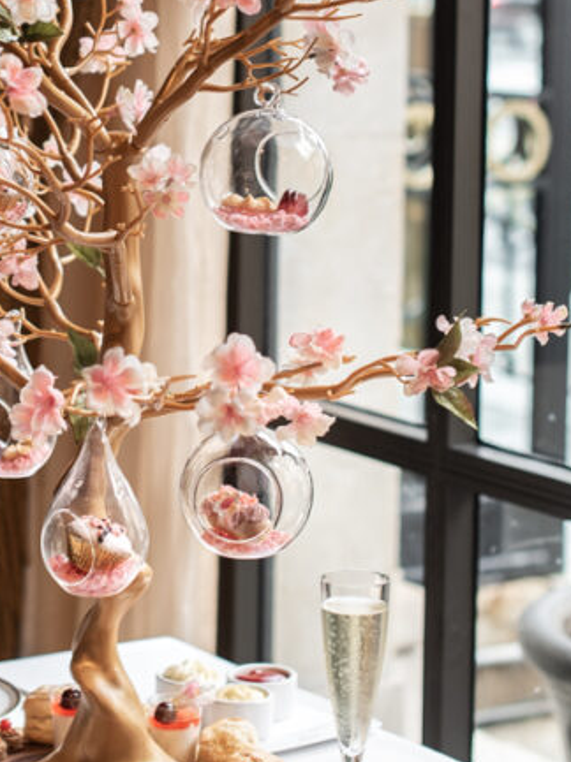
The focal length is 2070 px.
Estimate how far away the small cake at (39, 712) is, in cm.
177.4
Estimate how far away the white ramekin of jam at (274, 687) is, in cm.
188.2
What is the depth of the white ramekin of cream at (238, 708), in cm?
177.5
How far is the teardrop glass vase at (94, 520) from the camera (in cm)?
154.0
